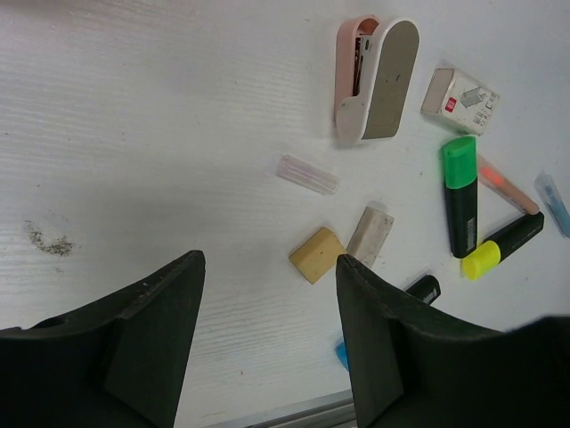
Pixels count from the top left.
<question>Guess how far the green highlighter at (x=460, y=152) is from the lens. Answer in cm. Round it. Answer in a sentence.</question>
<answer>The green highlighter at (x=460, y=152) appears at a camera distance of 24 cm.</answer>
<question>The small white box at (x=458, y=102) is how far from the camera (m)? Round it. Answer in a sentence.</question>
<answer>The small white box at (x=458, y=102) has a depth from the camera of 0.23 m.</answer>
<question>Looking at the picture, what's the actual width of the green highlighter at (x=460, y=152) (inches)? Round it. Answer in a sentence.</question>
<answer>The width across the green highlighter at (x=460, y=152) works out to 1 in.</answer>
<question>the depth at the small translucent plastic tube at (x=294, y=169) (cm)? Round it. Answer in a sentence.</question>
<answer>Measured from the camera, the small translucent plastic tube at (x=294, y=169) is 21 cm away.</answer>
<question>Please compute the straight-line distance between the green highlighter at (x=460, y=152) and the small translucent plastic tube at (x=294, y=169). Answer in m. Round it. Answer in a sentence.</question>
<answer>Measured in 3D, the distance from the green highlighter at (x=460, y=152) to the small translucent plastic tube at (x=294, y=169) is 0.13 m.</answer>
